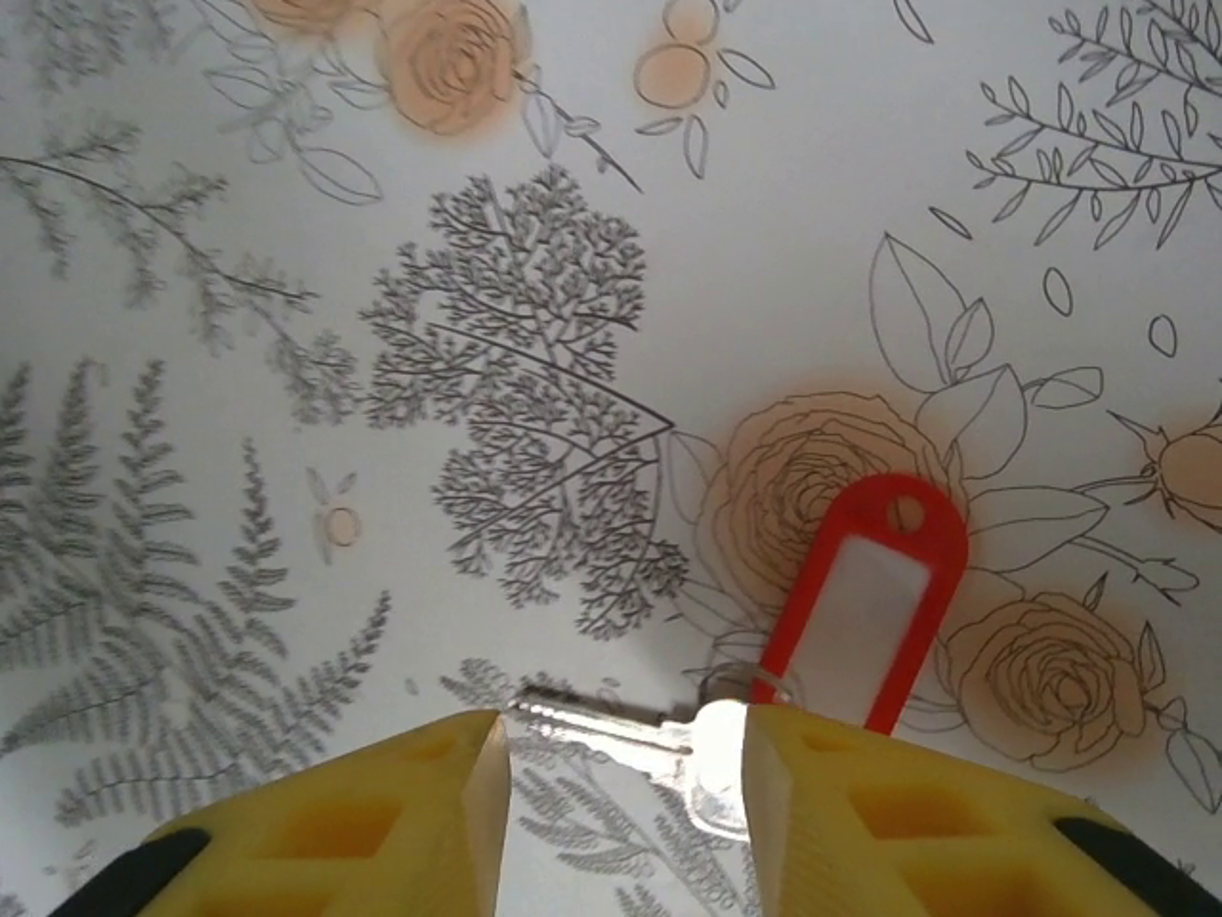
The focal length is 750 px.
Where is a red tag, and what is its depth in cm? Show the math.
Position in the image: (902, 514)
Endpoints: (805, 563), (939, 623)
Size in the image = √((939 − 805)² + (623 − 563)²) = 147 px
Physical size ≈ 2.2 cm
Depth = focal length × physical size / size in the image = 750 × 2.2 / 147 = 11.2 cm
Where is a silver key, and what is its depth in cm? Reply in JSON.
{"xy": [694, 759], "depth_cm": 12.7}
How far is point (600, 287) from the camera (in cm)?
13.1
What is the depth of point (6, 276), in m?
0.168
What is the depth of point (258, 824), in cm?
6.5
